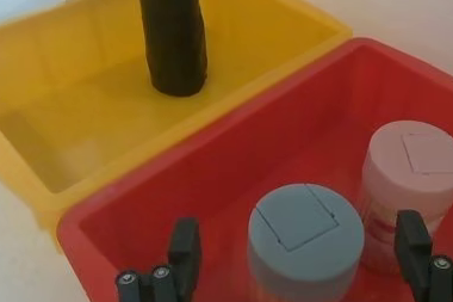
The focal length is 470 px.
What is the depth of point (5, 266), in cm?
27.0
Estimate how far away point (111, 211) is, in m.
0.225
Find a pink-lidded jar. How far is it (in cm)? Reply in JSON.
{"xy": [414, 168], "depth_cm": 23.2}
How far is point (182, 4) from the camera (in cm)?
33.0
